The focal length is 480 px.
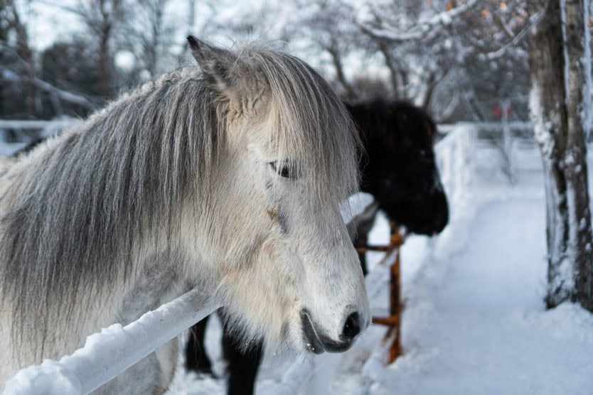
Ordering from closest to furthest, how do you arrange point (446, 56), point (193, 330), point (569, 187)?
point (193, 330), point (569, 187), point (446, 56)

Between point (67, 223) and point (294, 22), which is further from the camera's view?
point (294, 22)

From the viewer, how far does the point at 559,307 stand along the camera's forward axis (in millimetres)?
3193

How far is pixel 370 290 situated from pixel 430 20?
319 centimetres

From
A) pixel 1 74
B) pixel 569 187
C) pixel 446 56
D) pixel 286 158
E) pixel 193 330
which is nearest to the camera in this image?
pixel 286 158

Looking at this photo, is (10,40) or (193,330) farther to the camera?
(10,40)

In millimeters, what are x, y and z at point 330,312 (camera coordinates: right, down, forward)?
(98, 335, 1397)

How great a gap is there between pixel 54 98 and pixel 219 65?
39.6ft

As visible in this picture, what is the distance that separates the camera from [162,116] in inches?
64.2

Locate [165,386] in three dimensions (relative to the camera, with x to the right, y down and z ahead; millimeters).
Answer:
(-513, 738, 1883)

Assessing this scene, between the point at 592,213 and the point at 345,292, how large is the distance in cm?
329

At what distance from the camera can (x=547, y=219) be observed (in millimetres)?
3539

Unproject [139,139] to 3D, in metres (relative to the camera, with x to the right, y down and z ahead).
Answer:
(-0.52, -0.19, 1.60)

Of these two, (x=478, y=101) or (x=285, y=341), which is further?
(x=478, y=101)

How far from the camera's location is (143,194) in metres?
1.57

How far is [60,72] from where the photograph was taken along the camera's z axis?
14.8 metres

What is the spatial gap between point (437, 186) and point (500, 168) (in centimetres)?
778

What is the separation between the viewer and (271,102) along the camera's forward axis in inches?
61.9

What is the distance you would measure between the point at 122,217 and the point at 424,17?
18.2 ft

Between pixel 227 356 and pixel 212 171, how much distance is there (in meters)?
1.98

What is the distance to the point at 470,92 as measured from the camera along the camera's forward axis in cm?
1464

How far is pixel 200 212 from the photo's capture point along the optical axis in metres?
1.60

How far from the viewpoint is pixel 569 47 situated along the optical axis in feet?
10.3
